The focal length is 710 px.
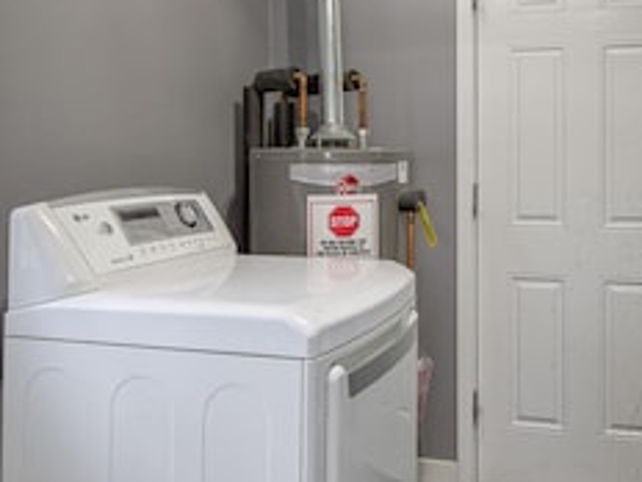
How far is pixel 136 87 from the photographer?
209cm

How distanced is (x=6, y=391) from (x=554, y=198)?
175cm

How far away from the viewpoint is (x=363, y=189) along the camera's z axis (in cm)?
217

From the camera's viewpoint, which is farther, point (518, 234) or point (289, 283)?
point (518, 234)

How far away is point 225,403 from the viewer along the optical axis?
130 cm

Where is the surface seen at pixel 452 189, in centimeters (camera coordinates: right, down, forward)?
(49, -20, 255)

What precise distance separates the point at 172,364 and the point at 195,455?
16cm

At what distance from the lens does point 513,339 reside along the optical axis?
2556mm

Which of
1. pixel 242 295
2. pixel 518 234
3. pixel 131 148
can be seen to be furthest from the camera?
pixel 518 234

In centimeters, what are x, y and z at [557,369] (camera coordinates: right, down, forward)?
(85, 44, 251)

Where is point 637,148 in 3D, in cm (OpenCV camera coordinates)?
(109, -32, 229)

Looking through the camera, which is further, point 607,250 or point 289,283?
point 607,250

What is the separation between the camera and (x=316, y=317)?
4.16 ft

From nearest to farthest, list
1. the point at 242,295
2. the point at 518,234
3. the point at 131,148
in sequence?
the point at 242,295
the point at 131,148
the point at 518,234

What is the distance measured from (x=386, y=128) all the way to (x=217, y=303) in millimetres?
1441

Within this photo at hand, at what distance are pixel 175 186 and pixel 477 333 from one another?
1.17 meters

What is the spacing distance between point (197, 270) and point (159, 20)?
84 centimetres

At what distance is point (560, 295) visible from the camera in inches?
97.2

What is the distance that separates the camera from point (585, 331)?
245 cm

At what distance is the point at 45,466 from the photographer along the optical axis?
4.83 feet

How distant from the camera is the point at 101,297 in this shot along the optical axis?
145 centimetres

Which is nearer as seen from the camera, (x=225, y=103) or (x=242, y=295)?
(x=242, y=295)

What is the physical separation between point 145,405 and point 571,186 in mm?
1644
